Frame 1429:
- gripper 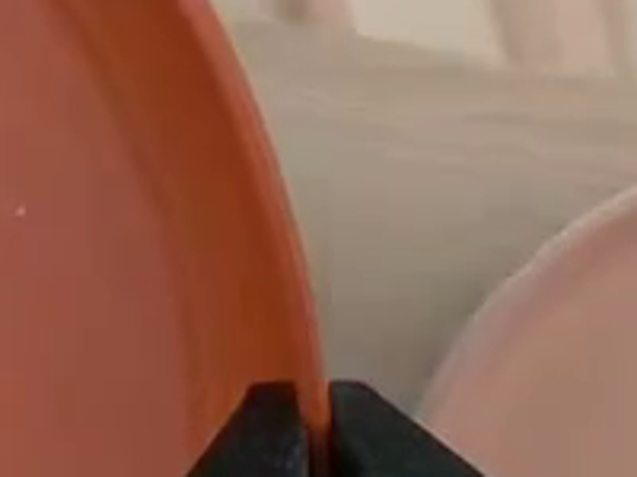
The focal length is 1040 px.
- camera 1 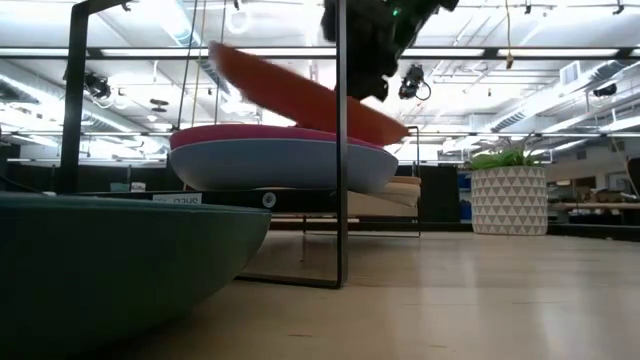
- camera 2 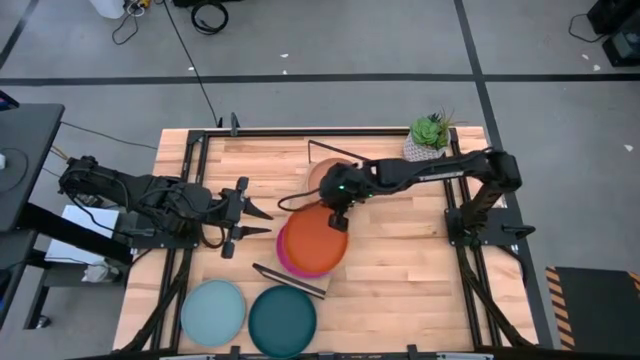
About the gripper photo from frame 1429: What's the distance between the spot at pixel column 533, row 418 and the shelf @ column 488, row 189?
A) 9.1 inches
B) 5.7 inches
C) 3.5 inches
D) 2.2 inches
D

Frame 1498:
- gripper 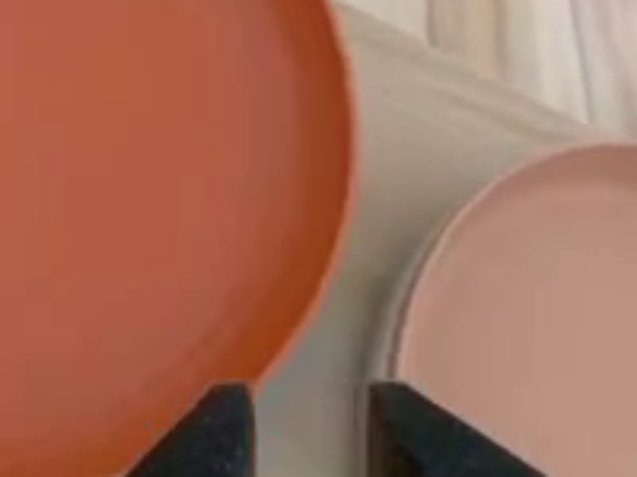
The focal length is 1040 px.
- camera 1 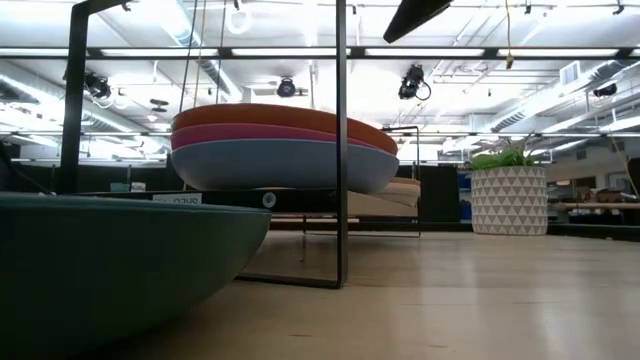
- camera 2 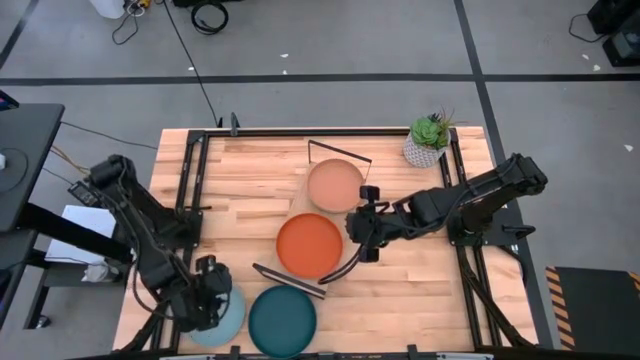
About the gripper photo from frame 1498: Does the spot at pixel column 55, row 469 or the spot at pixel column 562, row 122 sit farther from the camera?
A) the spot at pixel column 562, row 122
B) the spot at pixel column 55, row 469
A

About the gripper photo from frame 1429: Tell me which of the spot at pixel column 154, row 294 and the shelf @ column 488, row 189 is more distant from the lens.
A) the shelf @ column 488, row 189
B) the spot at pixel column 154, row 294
A

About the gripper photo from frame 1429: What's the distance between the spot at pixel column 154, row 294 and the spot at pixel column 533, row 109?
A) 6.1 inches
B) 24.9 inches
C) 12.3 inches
A

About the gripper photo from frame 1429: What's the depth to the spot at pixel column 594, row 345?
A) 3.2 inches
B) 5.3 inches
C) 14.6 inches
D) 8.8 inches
D

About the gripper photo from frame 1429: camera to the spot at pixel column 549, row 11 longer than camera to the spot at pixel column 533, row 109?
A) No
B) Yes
B

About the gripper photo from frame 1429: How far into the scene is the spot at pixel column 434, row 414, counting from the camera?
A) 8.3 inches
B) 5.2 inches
A

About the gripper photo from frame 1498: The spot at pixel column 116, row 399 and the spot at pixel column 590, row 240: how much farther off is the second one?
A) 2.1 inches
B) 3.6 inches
B

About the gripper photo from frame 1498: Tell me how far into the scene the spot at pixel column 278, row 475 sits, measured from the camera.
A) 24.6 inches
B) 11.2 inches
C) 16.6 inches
B

